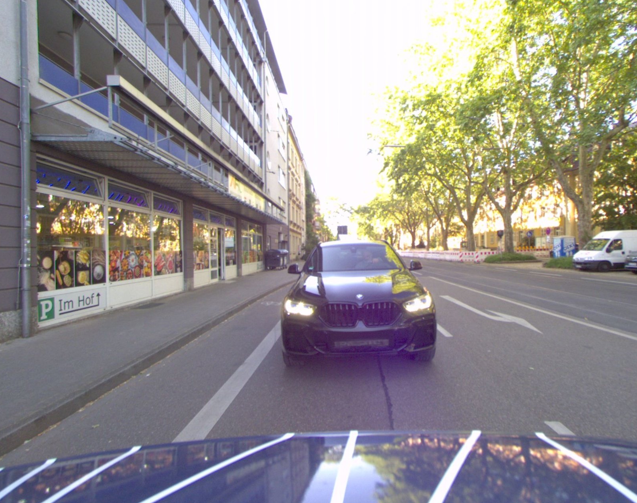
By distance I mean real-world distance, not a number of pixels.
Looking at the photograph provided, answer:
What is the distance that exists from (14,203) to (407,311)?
6.06m

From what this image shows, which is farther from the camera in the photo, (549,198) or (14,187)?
(549,198)

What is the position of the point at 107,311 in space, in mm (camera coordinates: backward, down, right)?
(-8497, 1321, -4539)

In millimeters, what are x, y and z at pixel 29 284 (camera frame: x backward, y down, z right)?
(-6337, 519, -4559)

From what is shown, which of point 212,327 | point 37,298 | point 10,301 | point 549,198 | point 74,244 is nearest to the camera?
point 10,301

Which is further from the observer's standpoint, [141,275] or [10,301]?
[141,275]

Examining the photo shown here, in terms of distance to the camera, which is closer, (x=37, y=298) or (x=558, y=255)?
(x=37, y=298)

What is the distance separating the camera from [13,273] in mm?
6019

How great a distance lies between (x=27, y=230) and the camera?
6.31 meters

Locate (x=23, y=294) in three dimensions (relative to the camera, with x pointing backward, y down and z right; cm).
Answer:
(-608, 65, -447)

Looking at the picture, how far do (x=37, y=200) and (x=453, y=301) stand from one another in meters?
9.67

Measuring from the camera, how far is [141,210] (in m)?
11.8

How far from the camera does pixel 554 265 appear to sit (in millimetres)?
22961

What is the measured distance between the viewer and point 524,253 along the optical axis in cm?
3854

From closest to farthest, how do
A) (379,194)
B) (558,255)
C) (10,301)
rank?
(10,301) → (558,255) → (379,194)

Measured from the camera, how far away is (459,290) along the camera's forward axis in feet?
42.3

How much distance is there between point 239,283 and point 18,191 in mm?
10648

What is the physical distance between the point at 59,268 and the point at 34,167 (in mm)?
1805

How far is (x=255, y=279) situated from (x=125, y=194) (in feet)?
31.2

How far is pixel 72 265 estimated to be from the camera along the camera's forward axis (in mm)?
7446

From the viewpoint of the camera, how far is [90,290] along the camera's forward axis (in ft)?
26.2

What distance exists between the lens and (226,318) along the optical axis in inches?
342

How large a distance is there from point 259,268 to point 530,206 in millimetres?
43374
